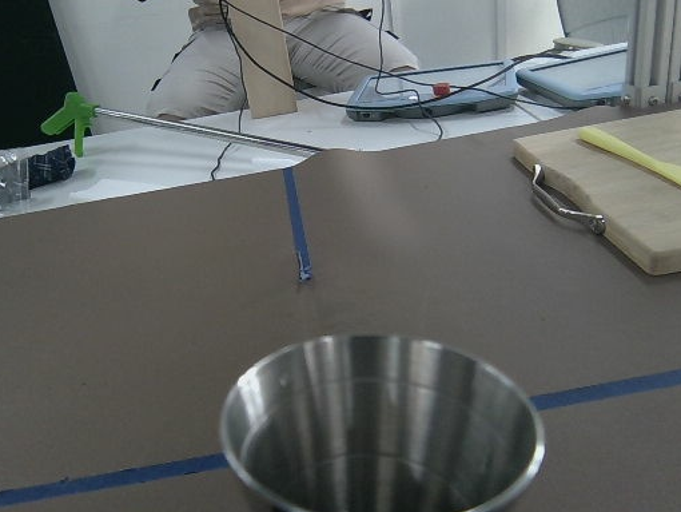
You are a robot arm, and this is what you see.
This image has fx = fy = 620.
**Can you tell how far the spot at (301, 332) is from the camera?**
Around 0.393 meters

**camera to the spot at (176, 436) distance pls**
Around 0.324 meters

**Check whether the distance from the camera to the spot at (350, 459) exceeds 0.4 meters. Reply YES or NO.**
NO

**What's the length of the vector from the spot at (176, 436) to the spot at (350, 459)?**
Around 0.130 meters

**How far do you reckon the spot at (622, 318) is from the spot at (537, 308)?**
Around 0.047 meters

**how much further is the spot at (537, 308) than the spot at (262, 369) from the cam**
Around 0.158 meters

**which one closer to camera, the spot at (622, 318) or the spot at (94, 489)?**
The spot at (94, 489)

